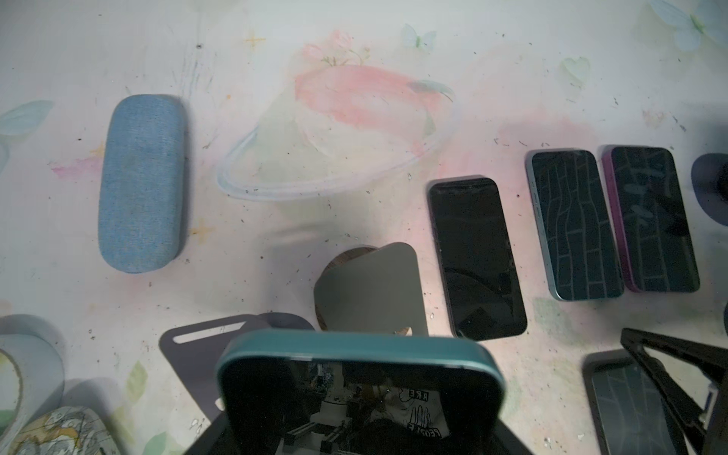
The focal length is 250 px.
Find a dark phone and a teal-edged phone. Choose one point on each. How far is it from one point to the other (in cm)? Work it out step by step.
Dark phone: at (484, 297), depth ≈ 24.3 cm
Teal-edged phone: at (345, 406), depth ≈ 6.8 cm
Offset in the image plane ≈ 12.6 cm
Depth offset = 24.3 - 6.8 = 17.5 cm
Straight-line distance = sqrt(offset in the image plane^2 + depth offset^2) = sqrt(12.6^2 + 17.5^2) = 21.6 cm
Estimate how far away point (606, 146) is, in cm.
28.8
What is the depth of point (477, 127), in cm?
28.6
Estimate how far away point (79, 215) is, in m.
0.250
